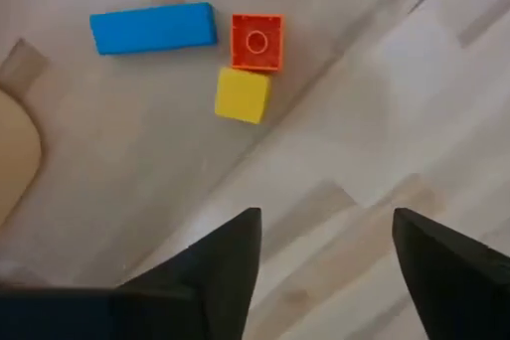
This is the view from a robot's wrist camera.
Question: The yellow cube seen at (244, 85) less wide than 5.1 centimetres? True or false?
Answer: True.

Question: Exceeds 5 centimetres in width: the longer smooth blue bar seen at (167, 27)? True or false?
Answer: False.

Question: How wide should I open the fingers to get around the orange studded block seen at (257, 28)?
Answer: Approx. 3.1 centimetres.

Question: Range to the yellow cube seen at (244, 85)?
Answer: Approx. 19.6 centimetres.

Question: Tell me the actual length of the longer smooth blue bar seen at (167, 27).
Answer: Approx. 7.7 centimetres.

